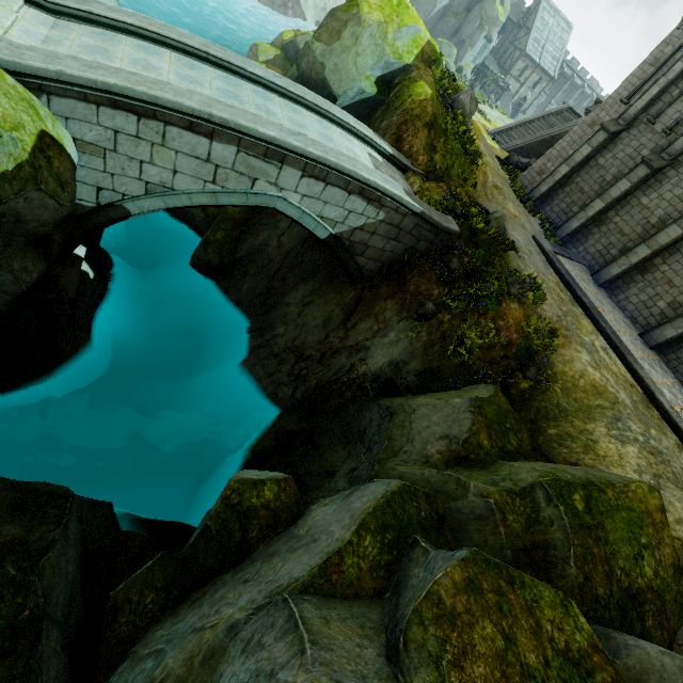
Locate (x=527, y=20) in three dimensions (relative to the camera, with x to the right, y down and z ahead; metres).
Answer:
(28.63, -49.30, 52.50)

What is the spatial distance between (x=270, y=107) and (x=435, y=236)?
245 inches

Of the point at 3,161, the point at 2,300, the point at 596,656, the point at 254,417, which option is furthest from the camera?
the point at 254,417

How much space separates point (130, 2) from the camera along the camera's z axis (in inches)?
1320

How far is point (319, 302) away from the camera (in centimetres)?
1335

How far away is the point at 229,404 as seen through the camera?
1347 cm

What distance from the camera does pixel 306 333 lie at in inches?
517

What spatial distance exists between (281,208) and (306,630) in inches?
349

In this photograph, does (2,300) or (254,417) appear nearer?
(2,300)

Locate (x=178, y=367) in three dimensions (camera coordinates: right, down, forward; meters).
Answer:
(-7.01, 1.13, 14.71)

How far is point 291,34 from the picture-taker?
84.8 ft

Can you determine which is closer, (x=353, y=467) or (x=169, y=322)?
(x=353, y=467)

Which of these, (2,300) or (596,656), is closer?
(596,656)

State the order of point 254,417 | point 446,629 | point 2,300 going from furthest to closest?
point 254,417 → point 2,300 → point 446,629

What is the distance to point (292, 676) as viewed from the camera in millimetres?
3189

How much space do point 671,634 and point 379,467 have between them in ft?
18.7

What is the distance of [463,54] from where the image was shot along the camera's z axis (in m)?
47.3

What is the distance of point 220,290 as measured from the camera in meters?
15.3

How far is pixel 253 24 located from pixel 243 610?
6188 cm

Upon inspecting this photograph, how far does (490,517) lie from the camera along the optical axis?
19.6 feet

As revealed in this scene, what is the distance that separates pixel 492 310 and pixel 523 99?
6813 centimetres

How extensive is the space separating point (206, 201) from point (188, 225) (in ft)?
29.6

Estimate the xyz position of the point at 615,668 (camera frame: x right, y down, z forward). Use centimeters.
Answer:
(348, 416, 434)
